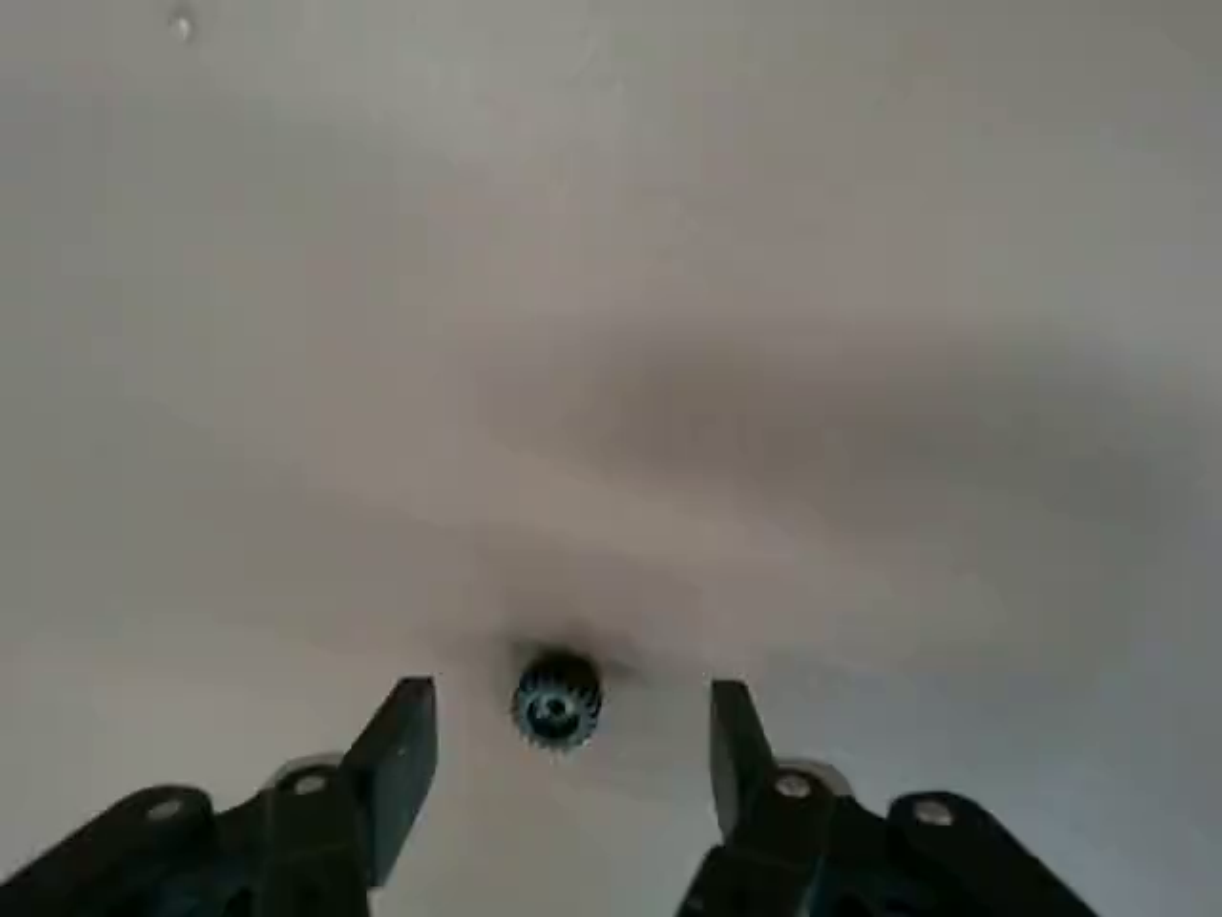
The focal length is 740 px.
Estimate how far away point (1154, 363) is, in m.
0.15
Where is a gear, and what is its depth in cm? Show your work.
Position in the image: (558, 698)
Opposite edges: (544, 747), (571, 653)
Apparent size = sqrt((571 - 544)^2 + (747 - 653)^2) = 98 px
Real size ≈ 2.4 cm
Depth = focal length * real size / apparent size = 740 * 2.4 / 98 = 18.1 cm
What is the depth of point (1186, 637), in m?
0.17
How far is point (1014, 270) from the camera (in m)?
0.15
